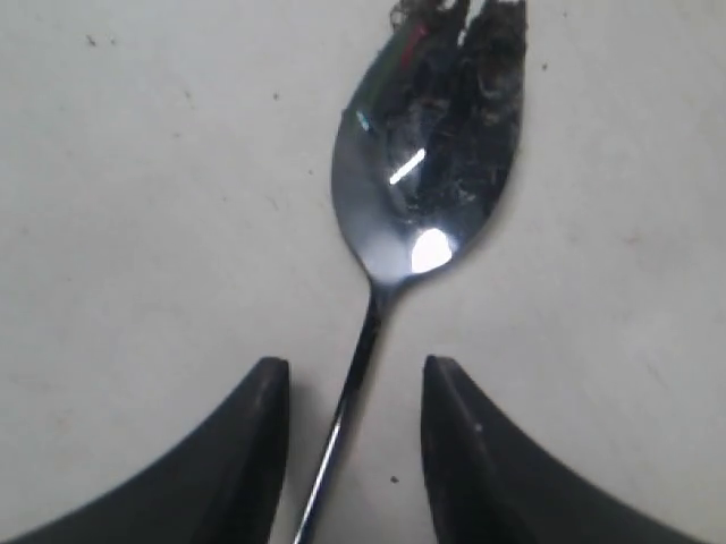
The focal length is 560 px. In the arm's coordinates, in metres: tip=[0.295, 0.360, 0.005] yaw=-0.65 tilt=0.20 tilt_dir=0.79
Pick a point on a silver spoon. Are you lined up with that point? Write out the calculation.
Silver spoon: at (427, 141)
Going straight down, the gripper lands at: (356, 377)
Gap right in the picture ≈ 0.014 m
Gap up in the picture ≈ 0.054 m
Picture right, in the arm's axes = (cos(yaw), sin(yaw)) = (cos(-0.65), sin(-0.65)) = (0.796, -0.605)
Picture up, in the arm's axes = (-sin(yaw), cos(yaw)) = (0.605, 0.796)
Move = gap right × picture right + gap up × picture up = 0.014 × (0.796, -0.605) + 0.054 × (0.605, 0.796) = (0.044, 0.035) m
Goal = tip + move = (0.295, 0.360) + (0.044, 0.035) = (0.339, 0.395) m
Distance to move = √(0.044² + 0.035²) = 0.056 m
Lined up (within 0.02 m)? 0.056 ≥ 0.02, so no
